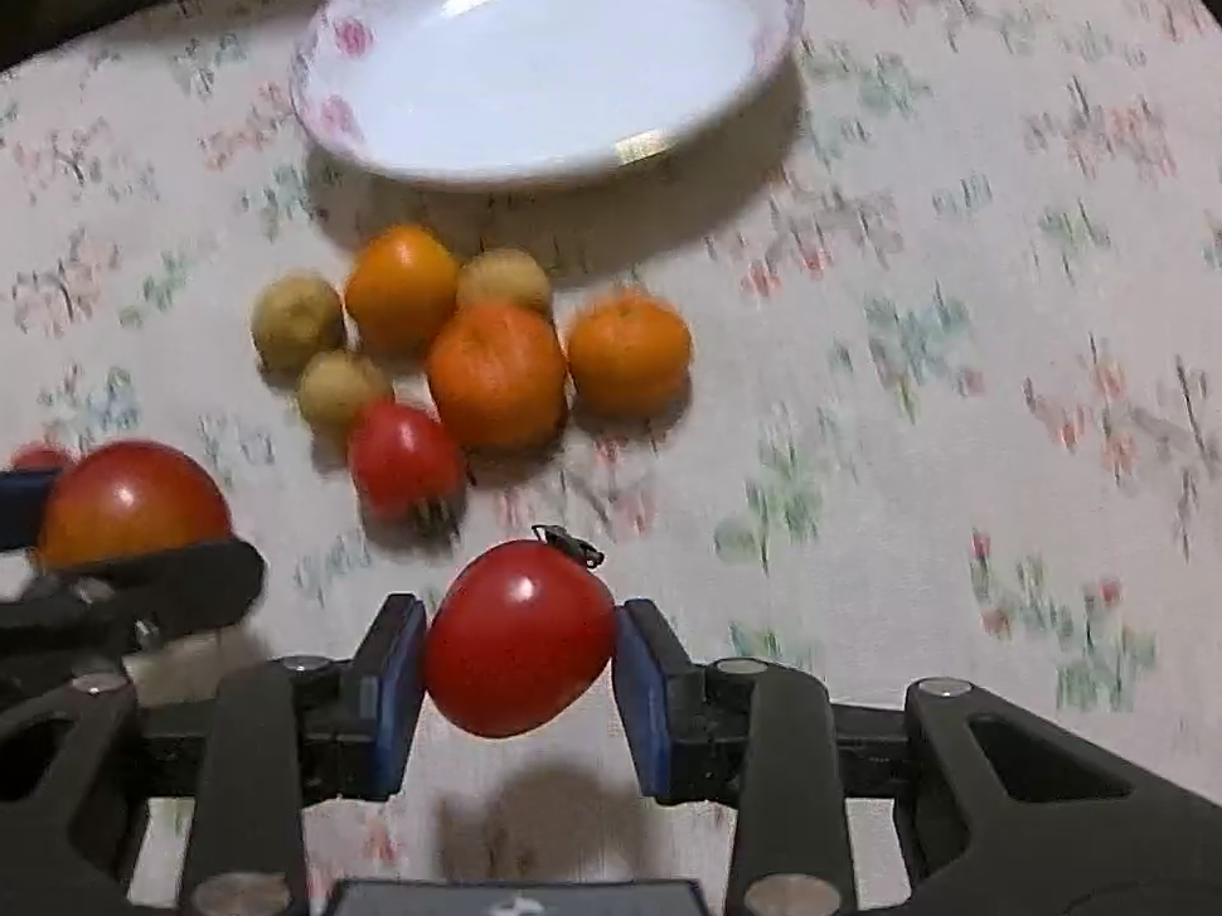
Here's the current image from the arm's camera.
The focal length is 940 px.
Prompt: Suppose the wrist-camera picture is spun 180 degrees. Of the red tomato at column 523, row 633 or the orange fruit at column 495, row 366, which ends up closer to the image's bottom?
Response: the orange fruit

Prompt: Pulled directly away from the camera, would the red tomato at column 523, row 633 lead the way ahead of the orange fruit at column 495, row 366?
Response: no

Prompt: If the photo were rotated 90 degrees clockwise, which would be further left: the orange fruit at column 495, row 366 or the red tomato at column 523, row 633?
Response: the red tomato

